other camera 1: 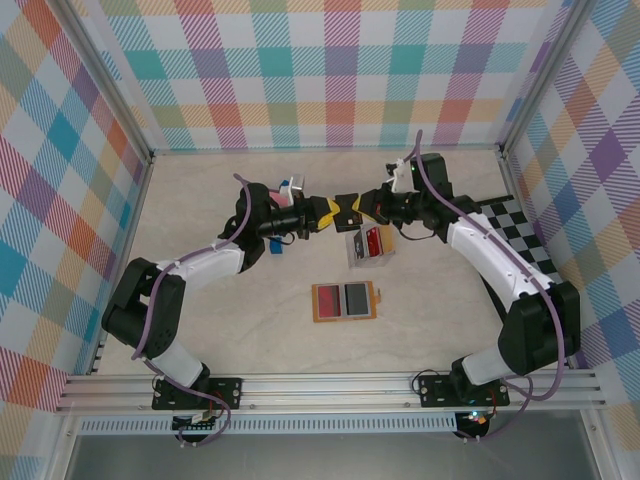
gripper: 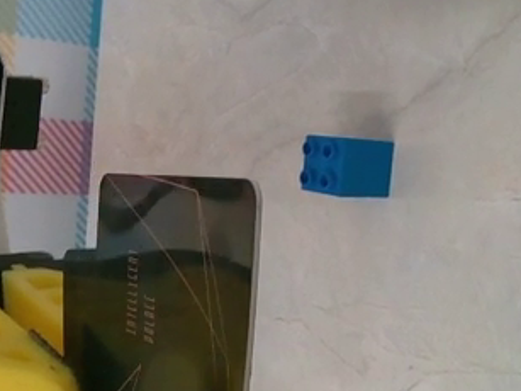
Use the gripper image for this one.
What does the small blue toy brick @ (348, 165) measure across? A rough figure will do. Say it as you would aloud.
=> three centimetres
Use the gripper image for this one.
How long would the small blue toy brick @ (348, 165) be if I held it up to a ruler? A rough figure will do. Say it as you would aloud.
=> five centimetres
